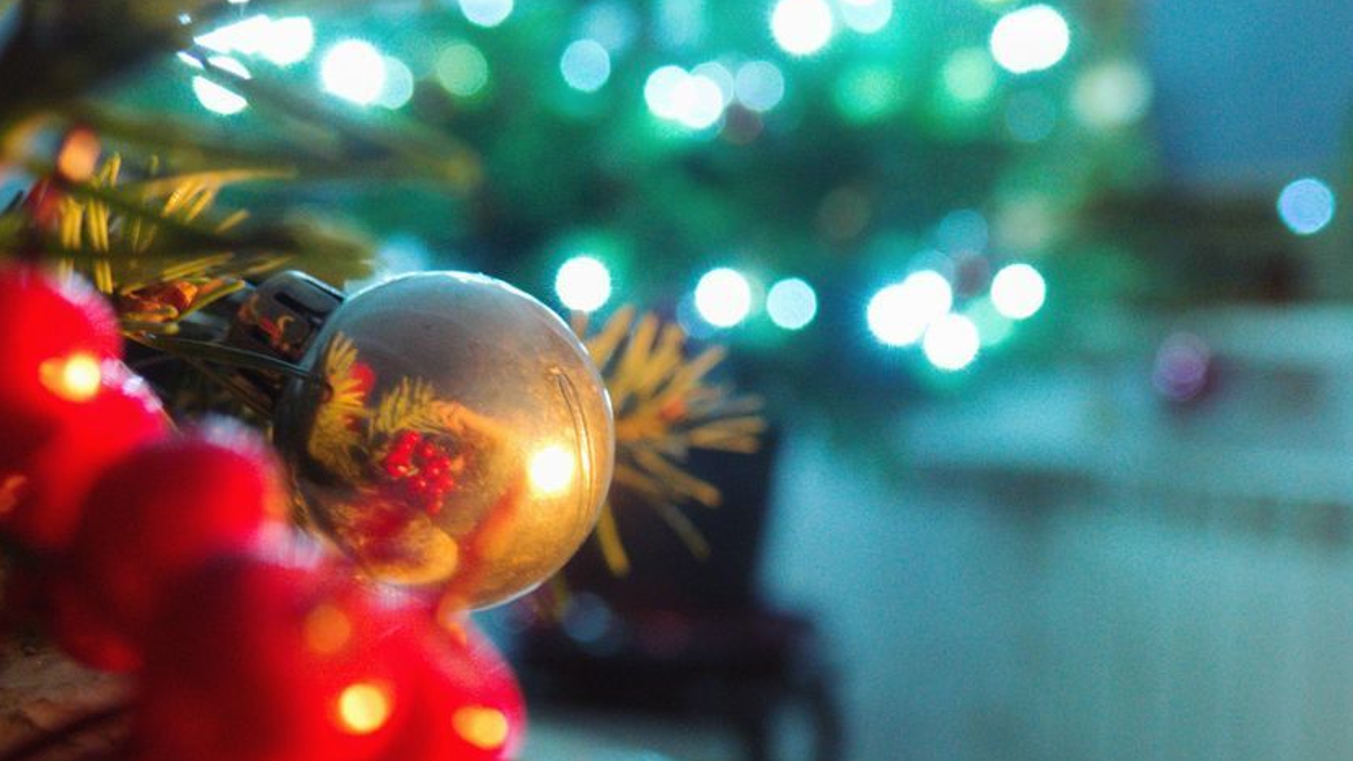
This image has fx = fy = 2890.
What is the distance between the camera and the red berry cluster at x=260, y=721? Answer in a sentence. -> From the look of it, the red berry cluster at x=260, y=721 is 16.7 centimetres from the camera.
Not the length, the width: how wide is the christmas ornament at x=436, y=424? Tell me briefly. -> Edge to edge, the christmas ornament at x=436, y=424 spans 2.6 centimetres.
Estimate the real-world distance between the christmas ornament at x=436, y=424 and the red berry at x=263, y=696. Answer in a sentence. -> A string stretched from the christmas ornament at x=436, y=424 to the red berry at x=263, y=696 would measure 7.0 centimetres.
